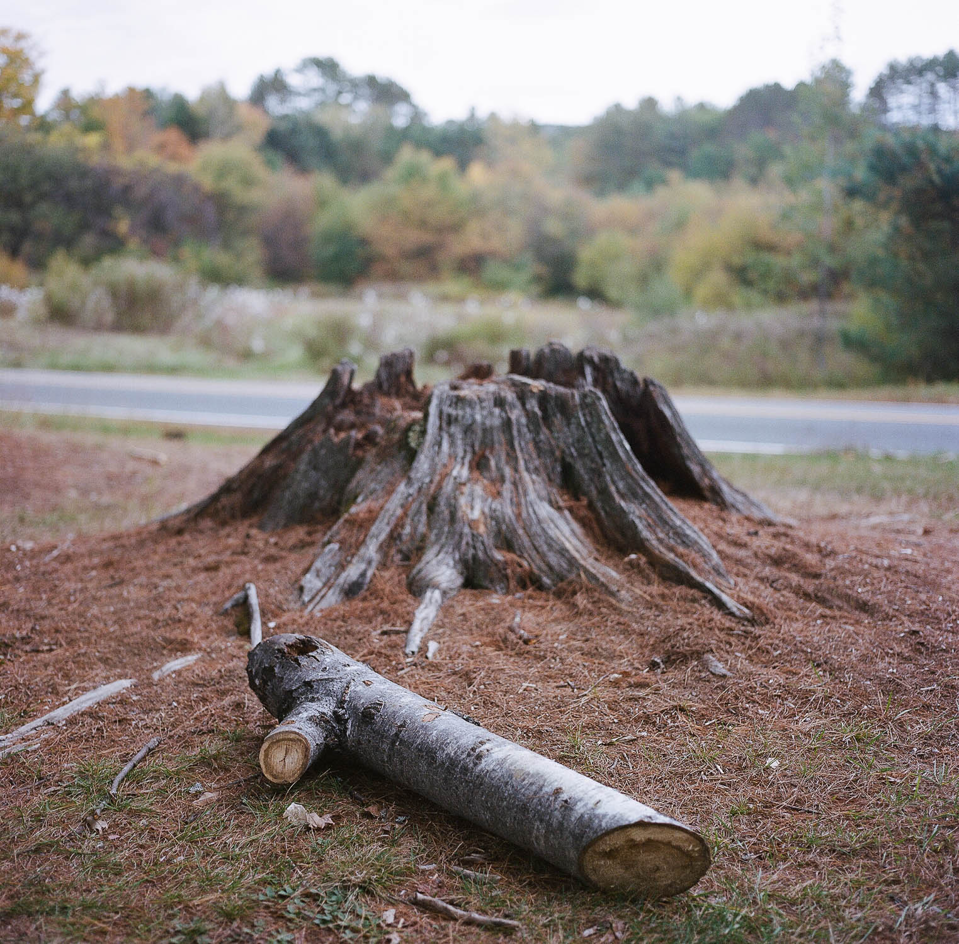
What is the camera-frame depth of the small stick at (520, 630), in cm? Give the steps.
Edge pixels: (515, 612), (531, 643)
Real span across the view ≈ 15.2 cm
Apparent span = √((531 - 515)² + (643 - 612)²) = 35 px
Focal length ≈ 860 px
Depth = focal length × real span / apparent span = 860 × 15.2 / 35 = 373.5 cm
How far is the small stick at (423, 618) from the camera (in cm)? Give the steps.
Edge pixels: (438, 589), (405, 654)
Real span across the view ≈ 32.1 cm
Apparent span = √((438 - 405)² + (654 - 589)²) = 73 px
Depth = focal length × real span / apparent span = 860 × 32.1 / 73 = 378.2 cm
